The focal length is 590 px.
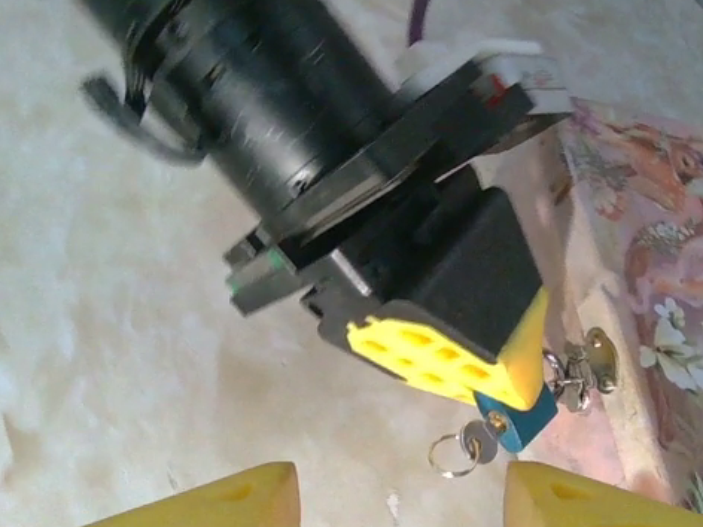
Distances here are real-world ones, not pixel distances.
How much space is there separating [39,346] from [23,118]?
11.6 cm

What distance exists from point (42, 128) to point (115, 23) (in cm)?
15.2

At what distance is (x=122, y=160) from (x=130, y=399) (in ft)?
0.384

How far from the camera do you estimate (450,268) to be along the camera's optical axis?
0.521 ft

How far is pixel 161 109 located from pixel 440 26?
292mm

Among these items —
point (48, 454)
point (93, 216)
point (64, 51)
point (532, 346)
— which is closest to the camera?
point (532, 346)

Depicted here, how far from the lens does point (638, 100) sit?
425mm

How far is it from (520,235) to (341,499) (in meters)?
0.127

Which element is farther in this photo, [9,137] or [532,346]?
[9,137]

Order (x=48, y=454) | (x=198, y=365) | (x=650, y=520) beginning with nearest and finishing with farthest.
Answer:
1. (x=650, y=520)
2. (x=48, y=454)
3. (x=198, y=365)

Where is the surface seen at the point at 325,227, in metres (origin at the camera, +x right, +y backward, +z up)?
(-0.007, -0.160, 0.010)

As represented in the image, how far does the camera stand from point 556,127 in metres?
0.245

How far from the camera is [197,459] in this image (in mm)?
225

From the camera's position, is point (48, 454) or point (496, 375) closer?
point (496, 375)

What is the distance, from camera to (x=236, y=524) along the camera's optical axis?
7.1 cm

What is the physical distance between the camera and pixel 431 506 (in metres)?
0.236

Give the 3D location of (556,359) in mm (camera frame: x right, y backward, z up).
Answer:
(74, -207, -35)

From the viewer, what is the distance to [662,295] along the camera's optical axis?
0.212 metres

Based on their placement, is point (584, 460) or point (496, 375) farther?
point (584, 460)

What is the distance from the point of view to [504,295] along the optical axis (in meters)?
0.170

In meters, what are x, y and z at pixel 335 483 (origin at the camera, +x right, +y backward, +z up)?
(-0.006, -0.232, -0.087)

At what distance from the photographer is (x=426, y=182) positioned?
0.522ft

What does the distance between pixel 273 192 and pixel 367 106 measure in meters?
0.034
